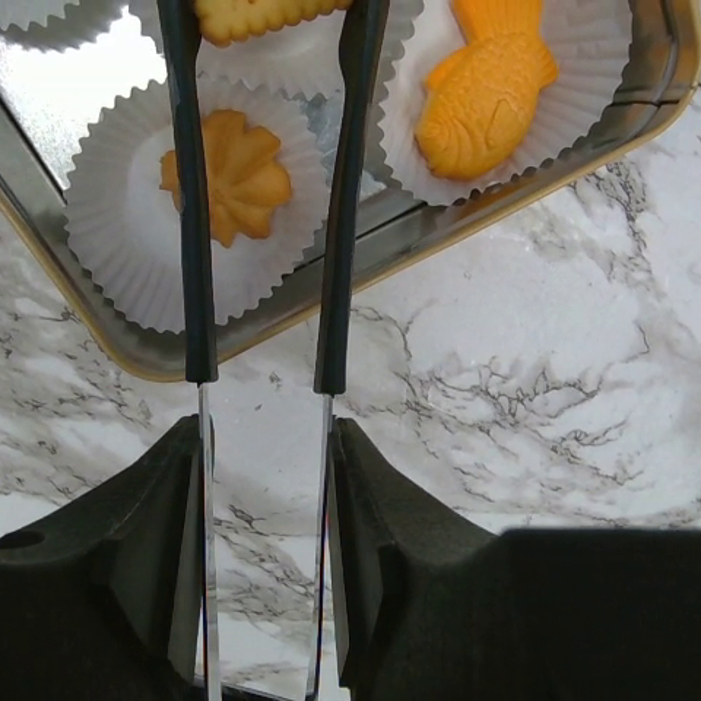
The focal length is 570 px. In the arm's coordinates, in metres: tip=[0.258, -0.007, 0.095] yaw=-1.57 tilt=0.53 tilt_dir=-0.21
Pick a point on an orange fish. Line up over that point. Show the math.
Orange fish: at (484, 91)
Where the gripper would land: (253, 332)
Gap right in the image ≈ 0.073 m
Gap up in the image ≈ 0.086 m
Image right, in the arm's axes = (cos(yaw), sin(yaw)) = (cos(-1.57), sin(-1.57)) = (0.001, -1.000)
Image up, in the arm's axes = (-sin(yaw), cos(yaw)) = (1.000, 0.001)
Move = gap right × image right + gap up × image up = 0.073 × (0.001, -1.000) + 0.086 × (1.000, 0.001) = (0.086, -0.073) m
Goal = tip + move = (0.258, -0.007) + (0.086, -0.073) = (0.344, -0.080) m
Distance to move = √(0.086² + (-0.073)²) = 0.113 m
Lined up before the move (within 0.02 m)? 0.113 ≥ 0.02, so no
